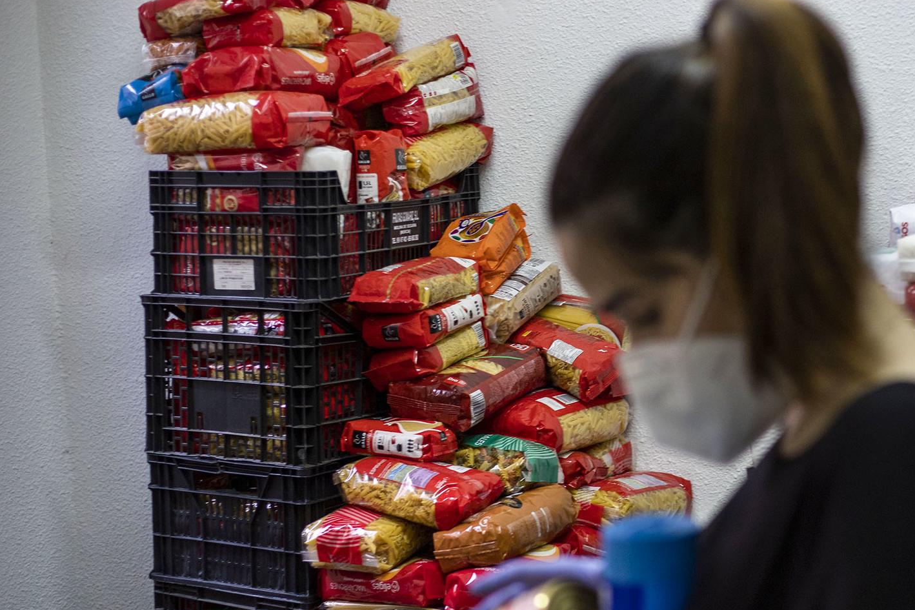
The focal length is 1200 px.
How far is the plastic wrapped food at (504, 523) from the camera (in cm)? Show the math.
Edge pixels: (437, 560), (572, 498)
True size ≈ 34.5 cm
Size in the image = √((572 − 437)² + (560 − 498)²) = 149 px
Depth = focal length × true size ÷ size in the image = 1200 × 34.5 ÷ 149 = 277.9 cm
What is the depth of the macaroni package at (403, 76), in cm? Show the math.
Edge pixels: (339, 101), (464, 45)
True size ≈ 36.2 cm
Size in the image = √((464 − 339)² + (101 − 45)²) = 137 px
Depth = focal length × true size ÷ size in the image = 1200 × 36.2 ÷ 137 = 317.1 cm
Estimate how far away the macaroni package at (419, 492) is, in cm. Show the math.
Edge pixels: (334, 475), (491, 503)
True size ≈ 38.0 cm
Size in the image = √((491 − 334)² + (503 − 475)²) = 159 px
Depth = focal length × true size ÷ size in the image = 1200 × 38.0 ÷ 159 = 286.8 cm
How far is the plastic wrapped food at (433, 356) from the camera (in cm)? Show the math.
Edge pixels: (366, 376), (486, 335)
True size ≈ 32.3 cm
Size in the image = √((486 − 366)² + (376 − 335)²) = 127 px
Depth = focal length × true size ÷ size in the image = 1200 × 32.3 ÷ 127 = 305.2 cm
